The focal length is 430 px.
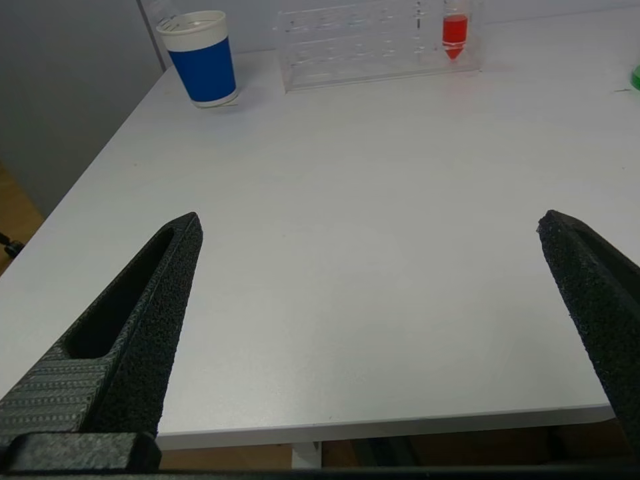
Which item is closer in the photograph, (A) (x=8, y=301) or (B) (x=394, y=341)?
(B) (x=394, y=341)

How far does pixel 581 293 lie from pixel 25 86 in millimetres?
980

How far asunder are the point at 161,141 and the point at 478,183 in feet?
1.130

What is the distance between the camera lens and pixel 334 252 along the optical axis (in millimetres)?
309

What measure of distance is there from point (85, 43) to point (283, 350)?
0.733 m

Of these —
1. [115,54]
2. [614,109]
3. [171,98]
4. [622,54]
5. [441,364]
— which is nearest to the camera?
[441,364]

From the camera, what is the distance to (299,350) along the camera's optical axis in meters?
0.252

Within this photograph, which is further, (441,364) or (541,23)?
(541,23)

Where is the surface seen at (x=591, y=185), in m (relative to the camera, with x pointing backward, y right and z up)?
(-0.320, 0.210, 0.042)

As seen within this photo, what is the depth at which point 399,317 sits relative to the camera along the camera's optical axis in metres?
0.257

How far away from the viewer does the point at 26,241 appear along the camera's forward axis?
5.952 feet

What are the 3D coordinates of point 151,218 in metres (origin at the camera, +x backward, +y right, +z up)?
(-0.375, -0.144, 0.019)

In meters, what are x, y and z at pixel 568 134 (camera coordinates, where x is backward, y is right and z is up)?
(-0.377, 0.225, 0.096)

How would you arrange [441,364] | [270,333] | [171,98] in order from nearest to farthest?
[441,364] → [270,333] → [171,98]

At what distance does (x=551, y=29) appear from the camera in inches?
22.65

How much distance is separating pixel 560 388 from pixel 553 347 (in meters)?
0.025

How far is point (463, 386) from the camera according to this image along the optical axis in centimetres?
21.9

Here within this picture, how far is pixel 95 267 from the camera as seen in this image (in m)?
0.337

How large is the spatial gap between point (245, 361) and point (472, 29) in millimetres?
455

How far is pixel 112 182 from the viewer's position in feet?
1.420

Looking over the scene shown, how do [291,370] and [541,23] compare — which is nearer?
[291,370]

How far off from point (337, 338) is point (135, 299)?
0.575 feet

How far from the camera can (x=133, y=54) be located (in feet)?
2.449
